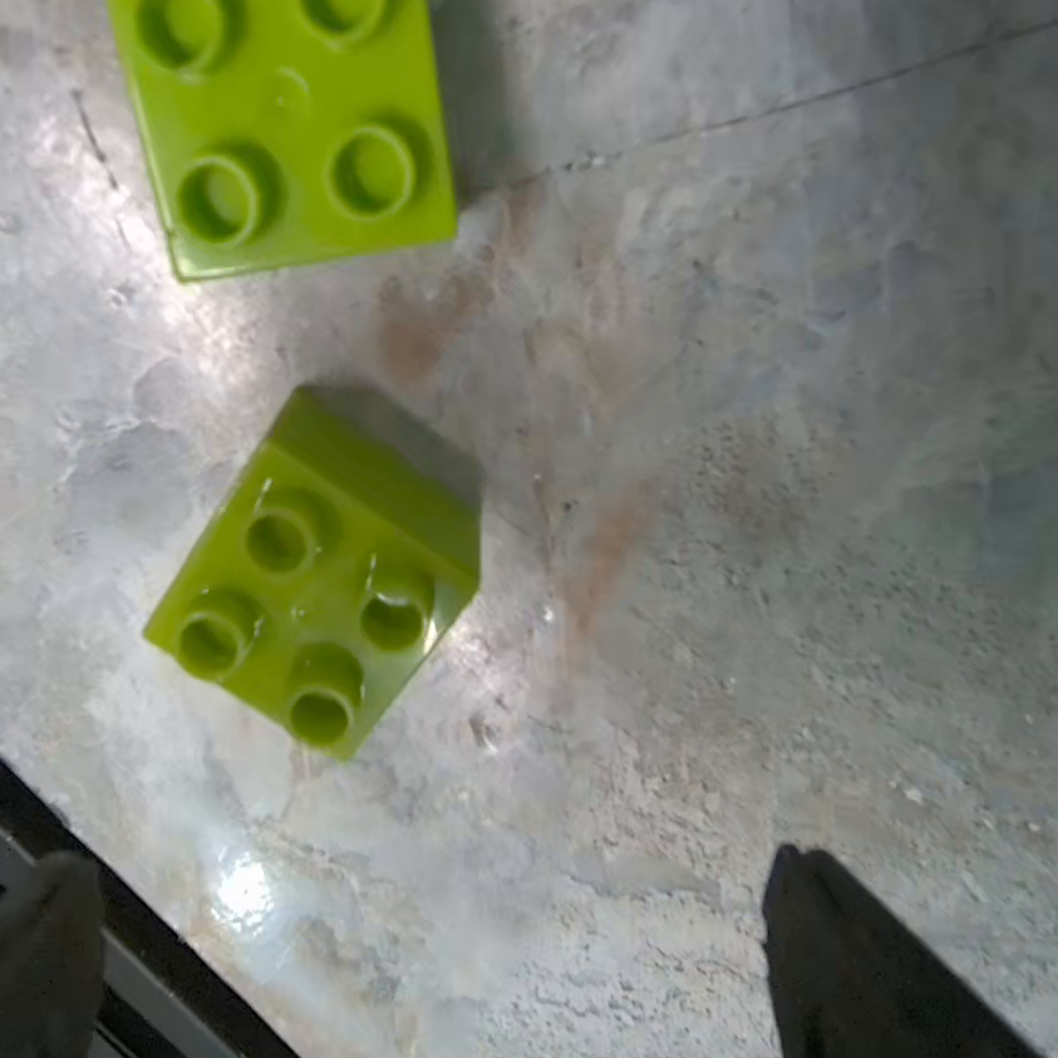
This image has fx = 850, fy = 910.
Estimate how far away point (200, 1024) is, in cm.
15.6
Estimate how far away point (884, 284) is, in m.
0.11
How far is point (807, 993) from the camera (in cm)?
9.1
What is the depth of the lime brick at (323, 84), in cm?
8.8
